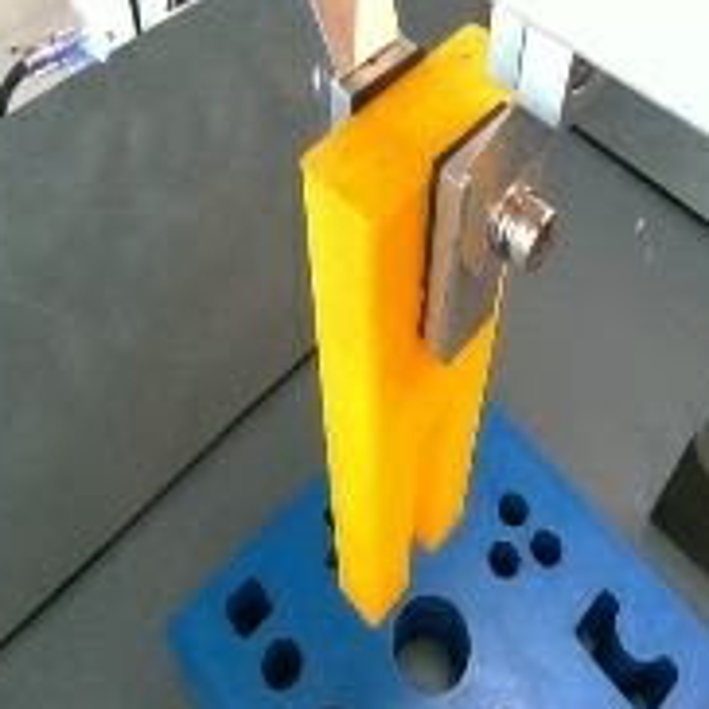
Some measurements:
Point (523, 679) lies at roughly 31.8 cm from the camera.
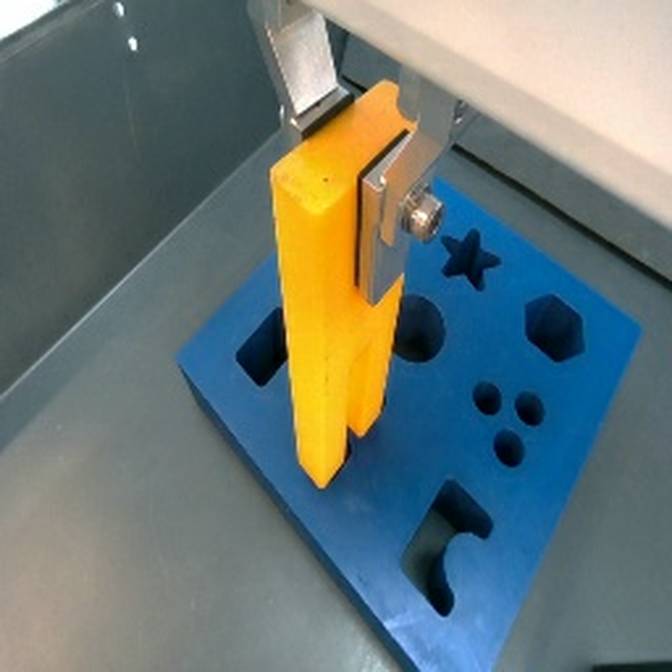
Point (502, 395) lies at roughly 26.0 cm from the camera.
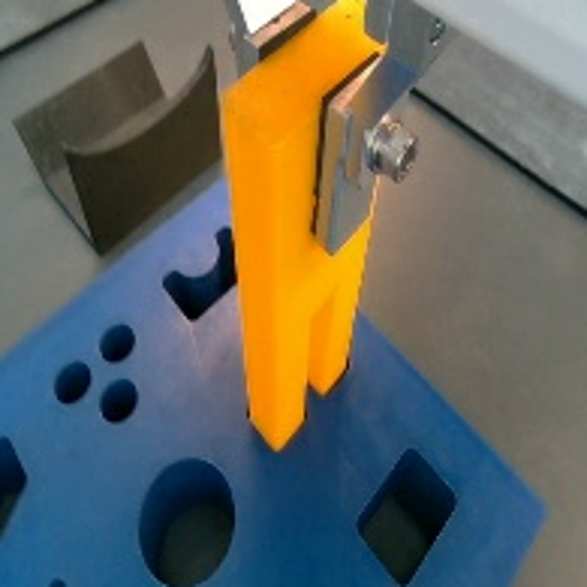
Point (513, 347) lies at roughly 31.8 cm from the camera.
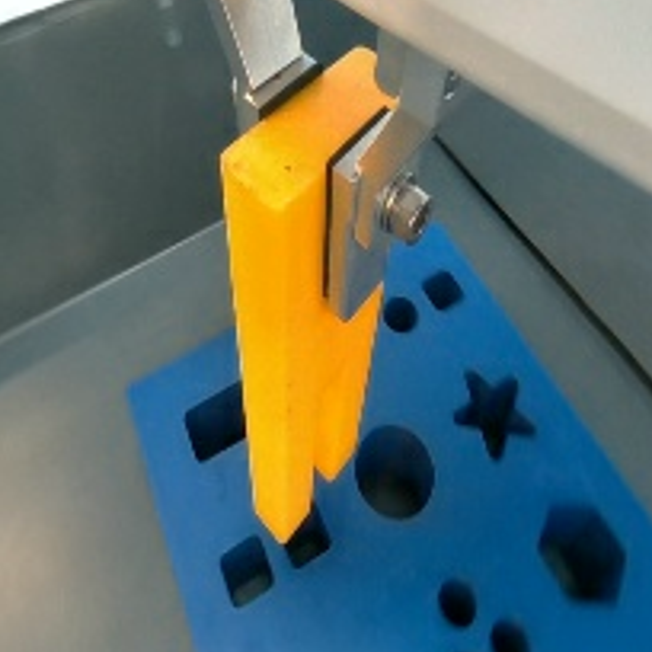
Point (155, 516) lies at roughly 30.7 cm from the camera.
